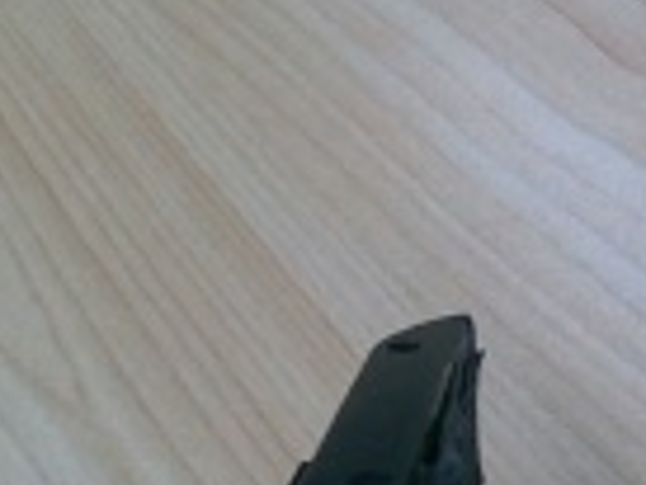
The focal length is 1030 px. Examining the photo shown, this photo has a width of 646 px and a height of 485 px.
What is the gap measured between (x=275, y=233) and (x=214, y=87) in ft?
0.120

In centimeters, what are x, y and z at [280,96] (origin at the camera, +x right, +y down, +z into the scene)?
(-0.7, -2.6, 19.6)

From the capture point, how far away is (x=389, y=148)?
184 mm

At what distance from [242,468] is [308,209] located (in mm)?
46

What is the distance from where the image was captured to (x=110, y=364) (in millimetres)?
173

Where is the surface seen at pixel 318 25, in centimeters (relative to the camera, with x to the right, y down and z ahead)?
(0.0, -4.1, 20.4)

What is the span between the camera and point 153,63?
0.684 ft

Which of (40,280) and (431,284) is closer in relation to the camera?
(431,284)

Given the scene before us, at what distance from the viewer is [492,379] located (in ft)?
0.504

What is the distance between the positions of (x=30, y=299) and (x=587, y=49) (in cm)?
10.4

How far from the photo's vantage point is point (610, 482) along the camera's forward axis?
14.0 centimetres

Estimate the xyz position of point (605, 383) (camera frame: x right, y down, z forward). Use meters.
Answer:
(0.042, 0.021, 0.148)

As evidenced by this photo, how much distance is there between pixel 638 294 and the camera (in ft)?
0.509

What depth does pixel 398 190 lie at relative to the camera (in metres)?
0.178

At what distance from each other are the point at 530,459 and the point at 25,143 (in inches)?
4.38

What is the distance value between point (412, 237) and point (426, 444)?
94mm

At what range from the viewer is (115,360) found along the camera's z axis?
173 mm

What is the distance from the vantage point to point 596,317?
155mm

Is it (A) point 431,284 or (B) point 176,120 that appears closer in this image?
(A) point 431,284

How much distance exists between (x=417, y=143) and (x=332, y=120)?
0.017 m

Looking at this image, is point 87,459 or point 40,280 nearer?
point 87,459
